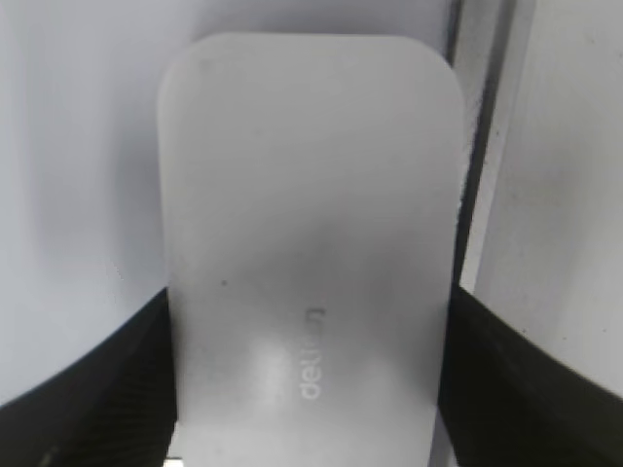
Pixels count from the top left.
Q: Tell me the distance between the camera and point (567, 243). (Unit: centimetres) Answer in JSON.
A: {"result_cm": 14.2}
Q: Is point (76, 108) nearer to the point the photo was taken from than the eraser at (307, 195)? Answer in JSON.
A: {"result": false}
Q: What's the z-distance of point (571, 449) from the camera in centimetres? Answer in JSON.
A: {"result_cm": 6.0}
